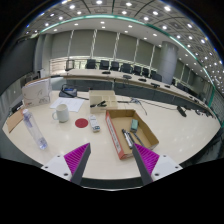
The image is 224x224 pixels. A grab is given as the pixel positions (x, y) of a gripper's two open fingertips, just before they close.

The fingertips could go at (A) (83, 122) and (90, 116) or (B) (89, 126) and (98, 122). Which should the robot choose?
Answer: B

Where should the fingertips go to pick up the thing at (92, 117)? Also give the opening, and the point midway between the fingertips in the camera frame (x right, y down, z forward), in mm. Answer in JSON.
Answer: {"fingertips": [[88, 126], [98, 122]], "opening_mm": 73, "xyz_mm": [-122, 83, 557]}

